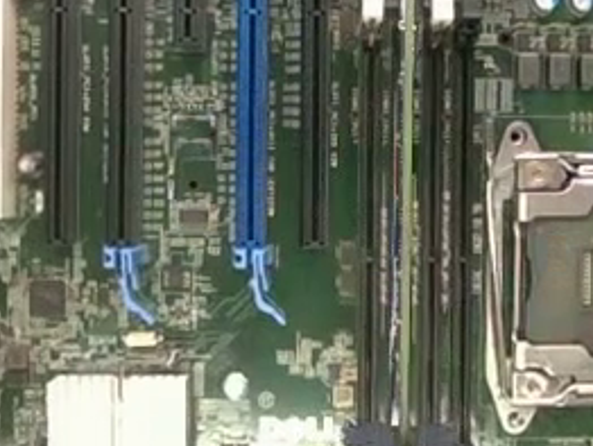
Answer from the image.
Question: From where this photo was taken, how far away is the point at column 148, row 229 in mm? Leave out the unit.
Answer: 299

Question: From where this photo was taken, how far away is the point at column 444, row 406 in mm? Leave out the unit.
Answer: 297

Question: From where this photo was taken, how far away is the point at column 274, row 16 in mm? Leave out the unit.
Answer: 292

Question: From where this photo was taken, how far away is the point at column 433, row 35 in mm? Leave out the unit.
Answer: 286

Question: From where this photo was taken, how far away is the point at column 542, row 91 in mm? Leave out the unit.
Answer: 290

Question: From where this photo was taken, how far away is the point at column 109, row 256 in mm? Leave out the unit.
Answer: 287

